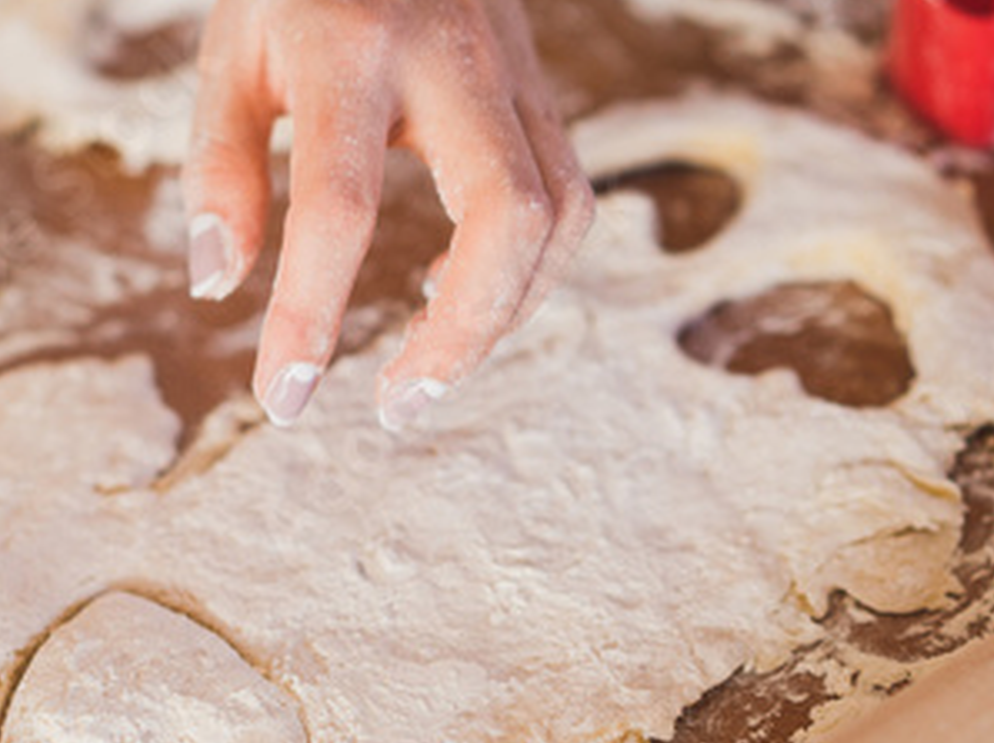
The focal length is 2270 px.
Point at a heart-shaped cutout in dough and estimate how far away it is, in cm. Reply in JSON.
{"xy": [141, 724], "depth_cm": 45.1}
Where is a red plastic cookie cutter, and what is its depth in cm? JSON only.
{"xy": [982, 24], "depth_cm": 56.9}
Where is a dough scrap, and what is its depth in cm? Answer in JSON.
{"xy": [428, 538], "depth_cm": 48.5}
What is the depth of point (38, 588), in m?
0.482
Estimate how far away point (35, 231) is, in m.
0.585
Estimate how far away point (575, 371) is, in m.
0.518
